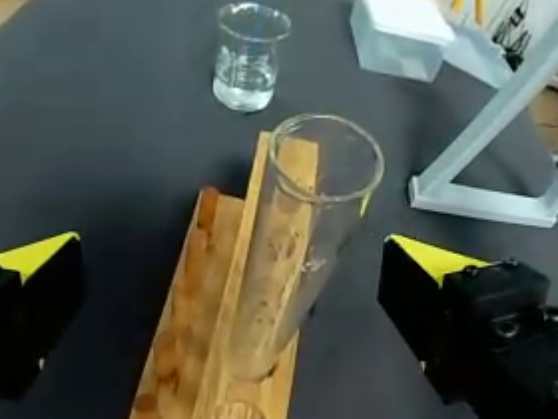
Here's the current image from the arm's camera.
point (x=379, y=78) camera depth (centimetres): 46.2
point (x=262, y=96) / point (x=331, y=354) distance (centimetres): 23.4
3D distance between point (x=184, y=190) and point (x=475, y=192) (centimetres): 25.2
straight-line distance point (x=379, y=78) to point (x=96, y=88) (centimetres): 31.2
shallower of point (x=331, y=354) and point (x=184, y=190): point (x=331, y=354)
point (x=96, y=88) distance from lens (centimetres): 36.2
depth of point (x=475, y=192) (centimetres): 35.5
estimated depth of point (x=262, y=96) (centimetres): 37.6
